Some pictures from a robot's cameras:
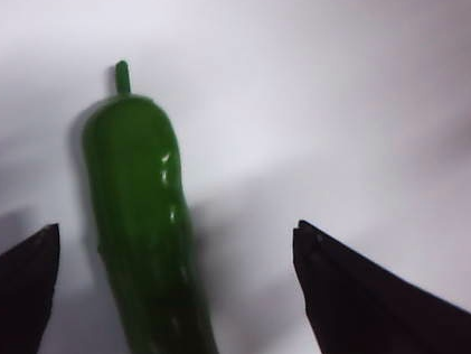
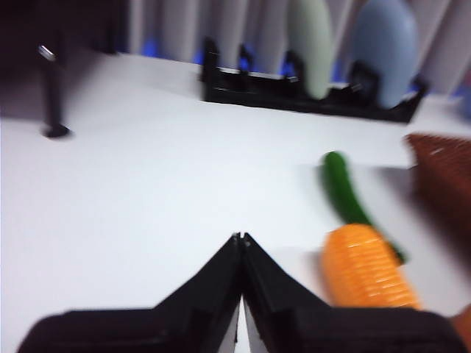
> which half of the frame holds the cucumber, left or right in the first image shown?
left
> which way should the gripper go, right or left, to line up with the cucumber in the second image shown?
right
